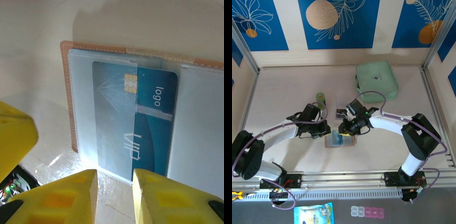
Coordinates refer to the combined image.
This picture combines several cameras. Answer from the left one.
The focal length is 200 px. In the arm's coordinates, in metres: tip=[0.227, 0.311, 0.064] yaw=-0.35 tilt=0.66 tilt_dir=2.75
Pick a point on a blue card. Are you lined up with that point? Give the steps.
Blue card: at (147, 125)
Going straight down, the gripper lands at: (154, 142)
Offset right in the picture ≈ -0.006 m
Offset up in the picture ≈ 0.010 m
Picture right, in the arm's axes = (cos(yaw), sin(yaw)) = (cos(-0.35), sin(-0.35)) = (0.939, -0.343)
Picture up, in the arm's axes = (-sin(yaw), cos(yaw)) = (0.343, 0.939)
Move = offset right × picture right + offset up × picture up = -0.006 × (0.939, -0.343) + 0.010 × (0.343, 0.939) = (-0.002, 0.011) m
New position = tip + move = (0.227, 0.311) + (-0.002, 0.011) = (0.225, 0.322) m
Length of the move = √((-0.002)² + 0.011²) = 0.011 m
Lined up (within 0.02 m)? 0.011 < 0.02, so yes
